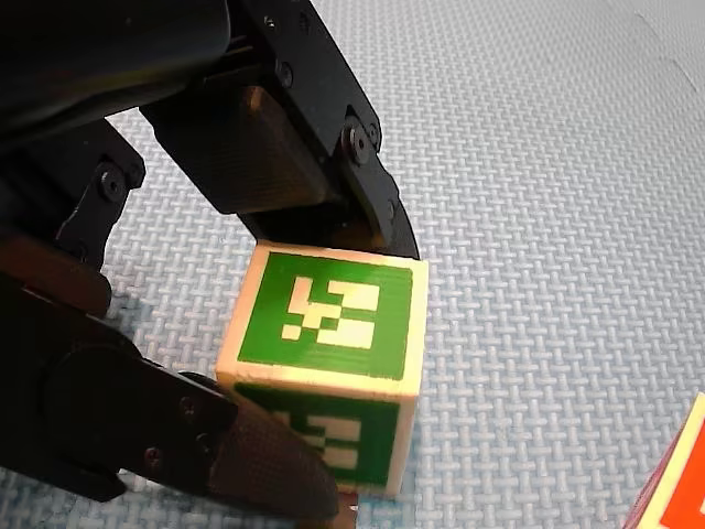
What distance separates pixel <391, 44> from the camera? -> 28.4cm
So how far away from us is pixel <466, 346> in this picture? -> 17.4cm
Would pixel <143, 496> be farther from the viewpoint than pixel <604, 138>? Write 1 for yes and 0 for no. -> 0
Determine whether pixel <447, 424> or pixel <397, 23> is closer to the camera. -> Pixel <447, 424>
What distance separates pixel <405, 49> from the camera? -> 28.1cm
